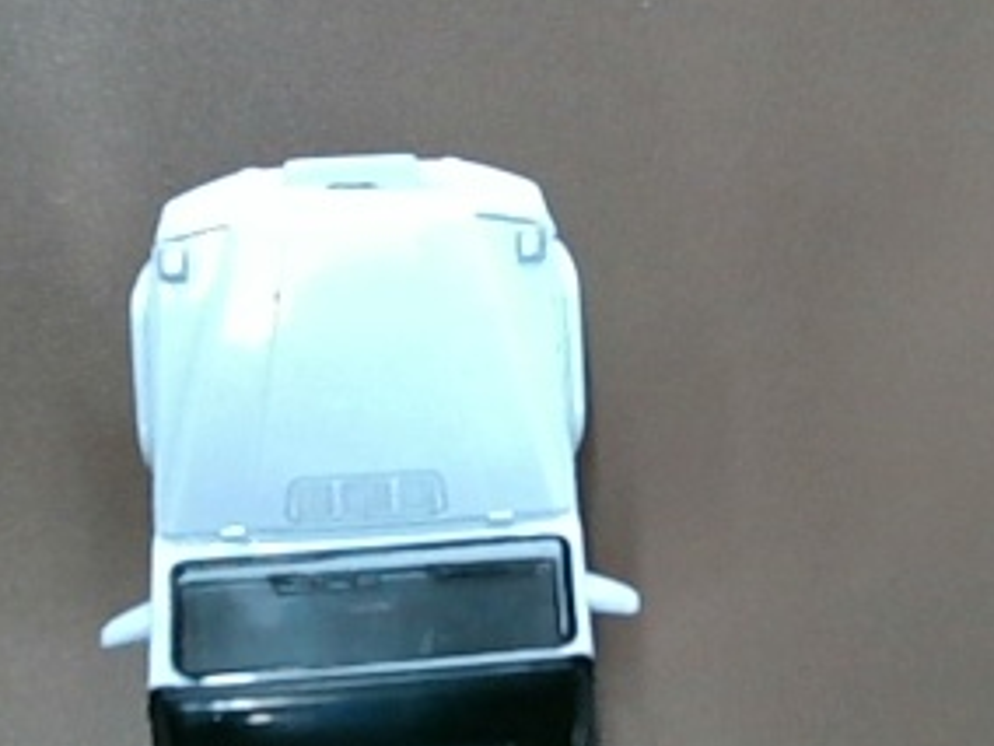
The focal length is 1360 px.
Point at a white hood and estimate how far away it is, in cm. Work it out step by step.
Position in the image: (362, 383)
Endpoints: (358, 159), (358, 537)
Apparent size = 537 - 159 = 378 px
Real size: about 4.3 cm
Depth = focal length * real size / apparent size = 1360 * 4.3 / 378 = 15.5 cm
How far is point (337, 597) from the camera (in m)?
0.14
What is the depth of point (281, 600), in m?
0.14
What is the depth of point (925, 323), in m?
0.19
